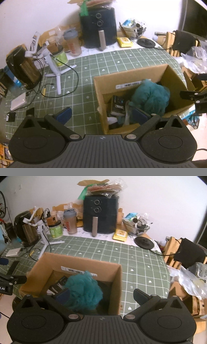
Need the closer of the box at 77,261 and the black air fryer at 100,216 to the camera. the box
How far from the camera would you say the spot at pixel 177,214 is? A rough figure will do. about 26 inches
distance from camera to the spot at pixel 129,284? A rough figure will do. about 17 inches
What's the depth to the spot at pixel 70,270? A rough figure will do. about 13 inches
How far back from the lens is the spot at pixel 110,248? A rough figure will do. about 23 inches
Tell me how far into the scene the spot at pixel 134,238 sits, measured from the camera. A rough figure will do. about 27 inches
Work out which of the spot at pixel 113,302 and the spot at pixel 57,217 is closer to the camera. the spot at pixel 113,302
Calculate the distance from the box at 77,261 to the black air fryer at 100,216. A rough figure will do. about 17 inches
